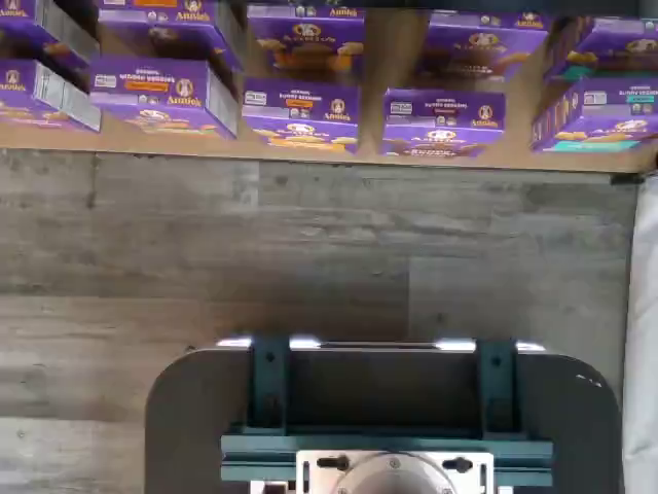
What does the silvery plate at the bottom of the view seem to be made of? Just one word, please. Metal
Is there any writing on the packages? Yes, the packages have writing on them.
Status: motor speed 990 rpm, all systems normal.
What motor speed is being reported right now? 990 rpm
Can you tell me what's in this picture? Seen from above, purple Annie's boxes sit in rows on a shelf beside a grey wood-look floor, with part of a dark machine with a metal plate in the foreground.
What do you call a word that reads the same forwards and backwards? A palindrome
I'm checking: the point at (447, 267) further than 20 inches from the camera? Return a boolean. true
